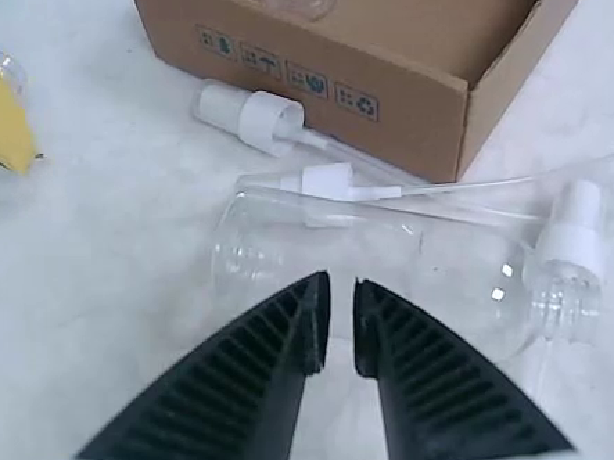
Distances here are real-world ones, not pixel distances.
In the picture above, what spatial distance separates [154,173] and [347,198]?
0.08 m

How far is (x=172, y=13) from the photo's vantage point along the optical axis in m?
0.26

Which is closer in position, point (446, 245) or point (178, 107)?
point (446, 245)

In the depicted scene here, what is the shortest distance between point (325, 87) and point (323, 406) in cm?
11.5

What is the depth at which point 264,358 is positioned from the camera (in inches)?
4.35

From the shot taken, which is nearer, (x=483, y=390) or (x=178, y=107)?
(x=483, y=390)

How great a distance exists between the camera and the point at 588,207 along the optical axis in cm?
21.4

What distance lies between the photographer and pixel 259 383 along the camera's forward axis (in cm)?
10.2

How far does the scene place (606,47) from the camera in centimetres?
27.5

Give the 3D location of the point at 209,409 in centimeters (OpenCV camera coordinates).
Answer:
(-1.4, 2.6, 9.5)

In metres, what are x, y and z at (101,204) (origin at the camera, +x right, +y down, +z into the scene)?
(-0.080, -0.010, 0.254)

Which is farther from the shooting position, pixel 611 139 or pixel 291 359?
pixel 611 139

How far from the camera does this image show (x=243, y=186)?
0.816 feet

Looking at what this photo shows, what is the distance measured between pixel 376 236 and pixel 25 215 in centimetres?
13.6

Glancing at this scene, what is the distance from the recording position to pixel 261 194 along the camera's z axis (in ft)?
0.79

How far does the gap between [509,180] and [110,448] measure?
7.45 inches

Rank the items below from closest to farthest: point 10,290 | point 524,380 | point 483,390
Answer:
point 483,390
point 524,380
point 10,290

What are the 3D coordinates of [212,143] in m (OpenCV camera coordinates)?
(-0.039, -0.036, 0.266)

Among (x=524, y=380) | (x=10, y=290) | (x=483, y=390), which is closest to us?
(x=483, y=390)

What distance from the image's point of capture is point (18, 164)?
23.6 cm

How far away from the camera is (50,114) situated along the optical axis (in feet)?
0.94

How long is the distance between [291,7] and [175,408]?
0.816ft
